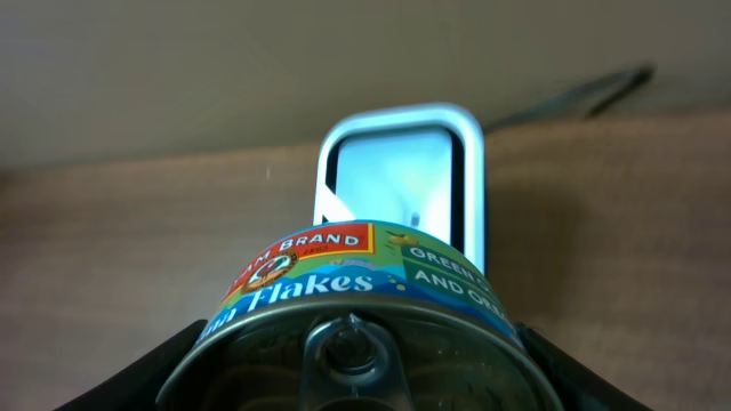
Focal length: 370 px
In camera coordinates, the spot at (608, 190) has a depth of 22.8 centimetres.
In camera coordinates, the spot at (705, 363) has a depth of 17.1 centimetres.
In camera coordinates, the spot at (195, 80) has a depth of 32.8 centimetres.
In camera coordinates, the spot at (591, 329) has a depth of 19.4 centimetres.
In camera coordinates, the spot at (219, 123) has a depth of 37.5 centimetres.
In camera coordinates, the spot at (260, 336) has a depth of 6.3 centimetres.
